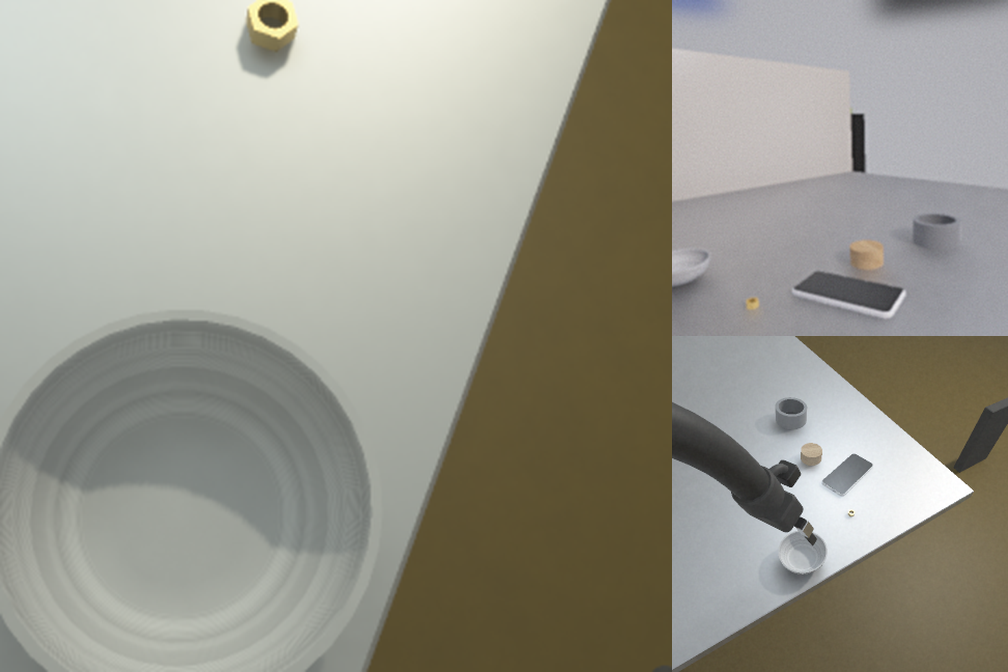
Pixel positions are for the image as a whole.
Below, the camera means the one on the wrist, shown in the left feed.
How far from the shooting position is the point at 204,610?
10.34 inches

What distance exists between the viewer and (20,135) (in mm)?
299

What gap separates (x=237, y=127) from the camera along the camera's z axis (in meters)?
0.315

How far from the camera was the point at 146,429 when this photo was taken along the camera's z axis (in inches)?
10.80

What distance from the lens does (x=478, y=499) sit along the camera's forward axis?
1.201m

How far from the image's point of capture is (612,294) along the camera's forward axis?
1.332 m

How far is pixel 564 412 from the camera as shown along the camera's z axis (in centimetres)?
126.1

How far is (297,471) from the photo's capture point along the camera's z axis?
27.5 cm

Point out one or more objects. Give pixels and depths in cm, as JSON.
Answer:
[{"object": "nut", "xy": [276, 12], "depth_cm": 32.8}, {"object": "bowl", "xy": [179, 512], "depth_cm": 26.9}]
